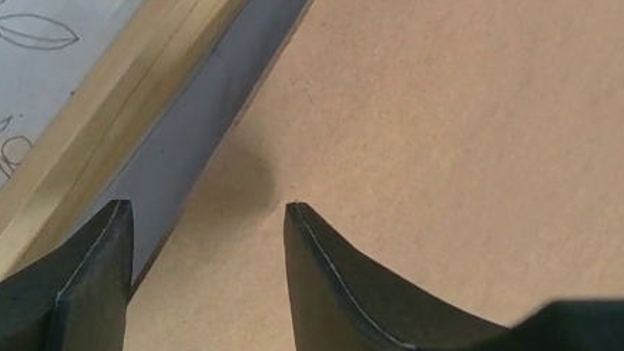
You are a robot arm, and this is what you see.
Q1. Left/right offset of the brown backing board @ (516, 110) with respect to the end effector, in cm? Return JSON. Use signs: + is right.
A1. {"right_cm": 11.1}

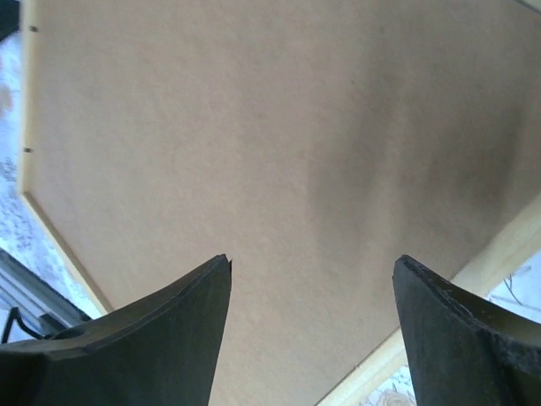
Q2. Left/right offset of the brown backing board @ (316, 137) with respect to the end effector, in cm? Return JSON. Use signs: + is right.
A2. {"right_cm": 0.2}

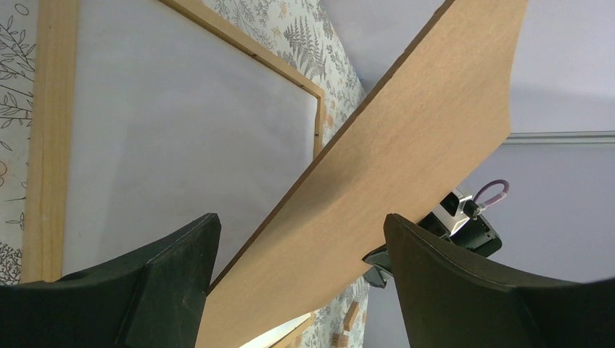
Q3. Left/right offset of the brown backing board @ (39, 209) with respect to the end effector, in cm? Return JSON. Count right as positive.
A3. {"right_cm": -17.0}

